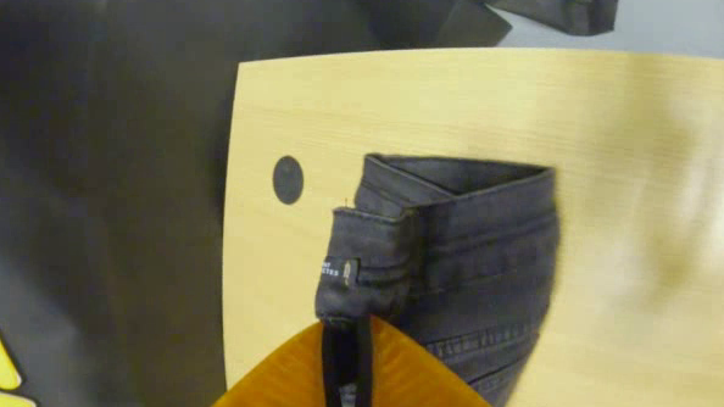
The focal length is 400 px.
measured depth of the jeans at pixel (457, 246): 20.6 centimetres
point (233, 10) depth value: 40.8 centimetres
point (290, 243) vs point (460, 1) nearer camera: point (290, 243)
